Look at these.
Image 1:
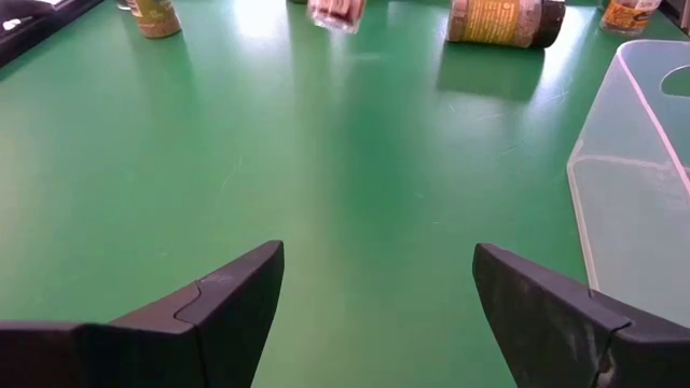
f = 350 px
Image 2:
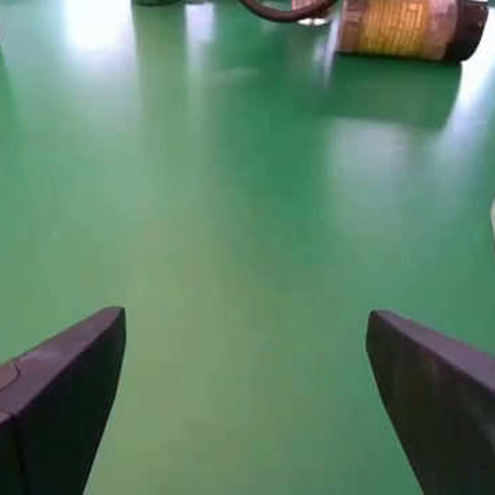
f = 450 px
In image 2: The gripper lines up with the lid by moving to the right.
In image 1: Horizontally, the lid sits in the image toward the right.
